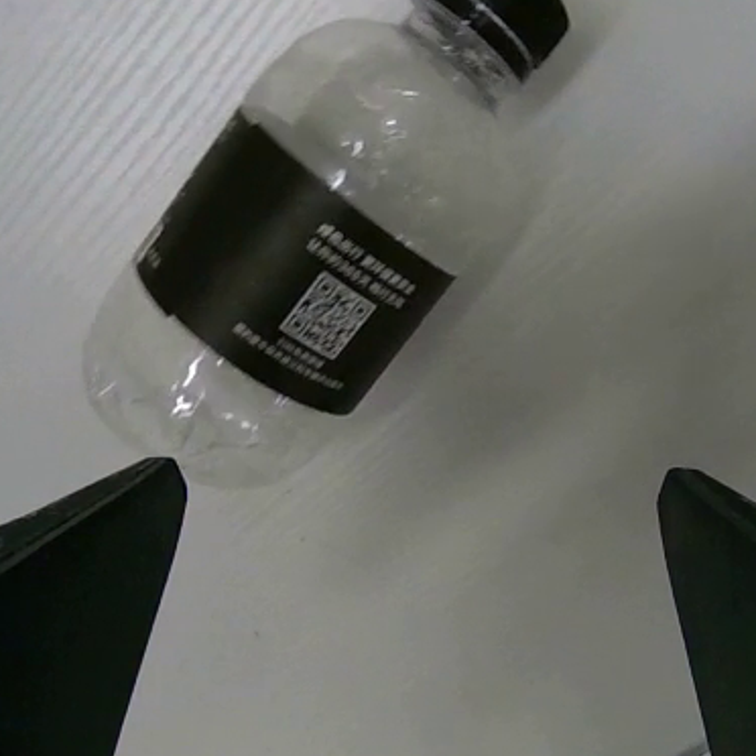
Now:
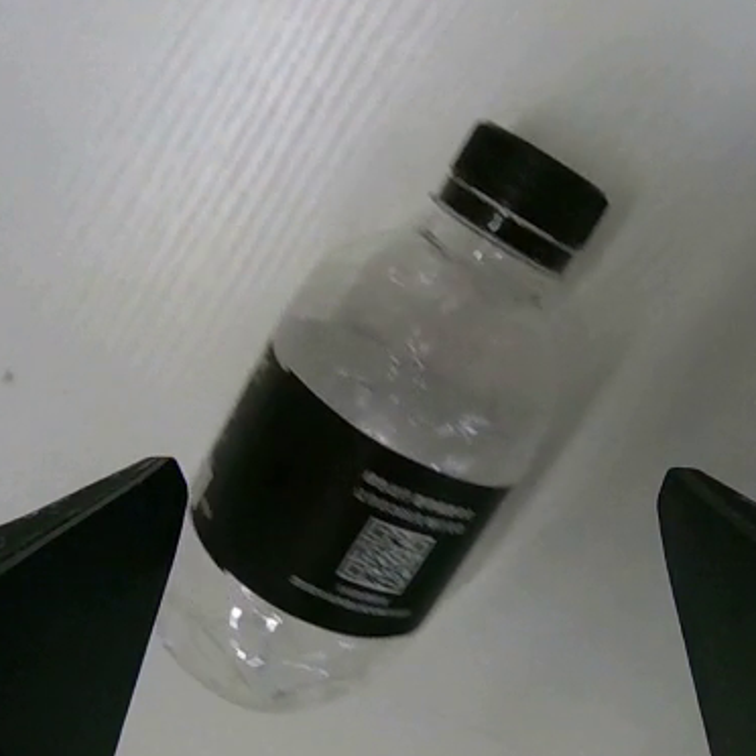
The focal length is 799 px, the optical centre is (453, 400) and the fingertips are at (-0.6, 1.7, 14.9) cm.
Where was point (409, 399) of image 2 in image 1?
[373, 163]
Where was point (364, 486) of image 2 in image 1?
[319, 239]
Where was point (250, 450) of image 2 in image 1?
[208, 196]
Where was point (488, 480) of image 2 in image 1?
[435, 261]
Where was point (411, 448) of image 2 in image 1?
[370, 209]
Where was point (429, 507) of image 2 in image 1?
[377, 272]
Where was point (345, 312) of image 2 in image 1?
[318, 77]
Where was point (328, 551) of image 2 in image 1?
[274, 300]
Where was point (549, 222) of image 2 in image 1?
[520, 24]
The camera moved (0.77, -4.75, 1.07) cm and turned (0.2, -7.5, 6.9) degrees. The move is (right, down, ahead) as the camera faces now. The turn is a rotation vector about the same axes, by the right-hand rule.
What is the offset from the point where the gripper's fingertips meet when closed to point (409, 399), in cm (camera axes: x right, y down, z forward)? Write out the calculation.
In image 1: (373, 163)
Lens distortion: small
Corrected for the turn = (373, 163) rotated by (-0.2, 7.5, -6.9) degrees = (450, 173)
Shift in y = 173 - 399 = -226 px
Pixels from centre = 173 - 400 = -227 px
Depth = (focal length · move down - pixels from centre · move ahead) / shift = (799 · (-4.75) - (-227) · 1.07) / (-226) = (-3795.25 - (-242.89)) / (-226) = -3552.36 / (-226) = 15.7 cm
Right of the camera = (x - centre x) · depth / focal length = (409 - 453) · 15.7 / 799 = -0.9 cm
Down from the camera = (y - centre y) · depth / focal length = (399 - 400) · 15.7 / 799 = 0.0 cm
From the fingertips = (right, down, depth) - fingertips = (-0.9, 0.0, 15.7) - (-0.6, 1.7, 14.9) = (-0.3, -1.7, 0.8) cm
Between the fingers? no
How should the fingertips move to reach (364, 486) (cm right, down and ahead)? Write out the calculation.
In image 1: (319, 239)
Lens distortion: small
Corrected for the turn = (319, 239) rotated by (-0.2, 7.5, -6.9) degrees = (407, 255)
Shift in y = 255 - 486 = -231 px
Pixels from centre = 255 - 400 = -145 px
Depth = (focal length · move down - pixels from centre · move ahead) / shift = (799 · (-4.75) - (-145) · 1.07) / (-231) = (-3795.25 - (-155.15)) / (-231) = -3640.1 / (-231) = 15.8 cm
Right of the camera = (x - centre x) · depth / focal length = (364 - 453) · 15.8 / 799 = -1.8 cm
Down from the camera = (y - centre y) · depth / focal length = (486 - 400) · 15.8 / 799 = 1.7 cm
From the fingertips = (right, down, depth) - fingertips = (-1.8, 1.7, 15.8) - (-0.6, 1.7, 14.9) = (-1.2, 0.0, 0.9) cm
Between the fingers? yes
